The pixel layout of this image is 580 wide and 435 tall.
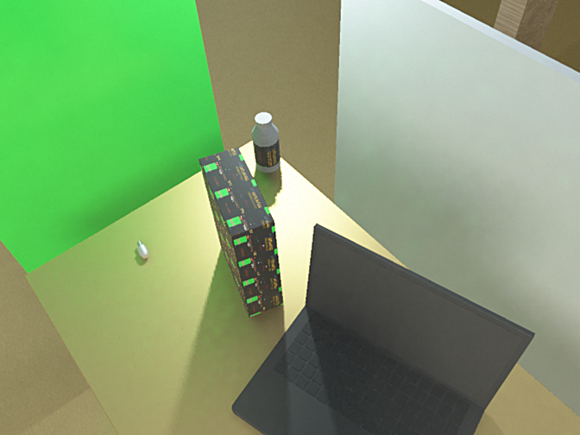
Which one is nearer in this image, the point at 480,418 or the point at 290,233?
the point at 480,418

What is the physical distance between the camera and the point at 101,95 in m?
1.033

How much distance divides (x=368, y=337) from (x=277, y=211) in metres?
0.301

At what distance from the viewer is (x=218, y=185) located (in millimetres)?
744

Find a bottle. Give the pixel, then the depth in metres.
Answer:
(266,143), 0.999 metres

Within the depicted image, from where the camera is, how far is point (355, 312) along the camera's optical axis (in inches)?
31.47

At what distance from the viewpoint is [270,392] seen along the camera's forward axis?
78.3 centimetres

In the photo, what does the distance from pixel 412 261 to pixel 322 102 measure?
47.52 inches

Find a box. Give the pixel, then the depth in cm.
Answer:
(243,230), 69.6 cm

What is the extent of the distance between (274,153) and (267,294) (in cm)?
30.7

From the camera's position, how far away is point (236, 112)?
2375 millimetres

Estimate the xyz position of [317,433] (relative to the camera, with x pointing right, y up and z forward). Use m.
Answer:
(0.037, -0.299, 0.746)

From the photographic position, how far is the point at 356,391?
0.778 metres

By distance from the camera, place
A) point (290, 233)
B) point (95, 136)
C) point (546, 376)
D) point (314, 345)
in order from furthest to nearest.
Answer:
point (546, 376) → point (95, 136) → point (290, 233) → point (314, 345)

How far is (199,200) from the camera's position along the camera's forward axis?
1026mm

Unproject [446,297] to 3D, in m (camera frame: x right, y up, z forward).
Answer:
(0.194, -0.099, 0.670)

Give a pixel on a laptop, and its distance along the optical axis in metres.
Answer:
[380, 353], 0.812 metres

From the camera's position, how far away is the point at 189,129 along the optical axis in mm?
1239

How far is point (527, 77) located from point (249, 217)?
0.473 m

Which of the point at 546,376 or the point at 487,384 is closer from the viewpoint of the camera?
the point at 487,384
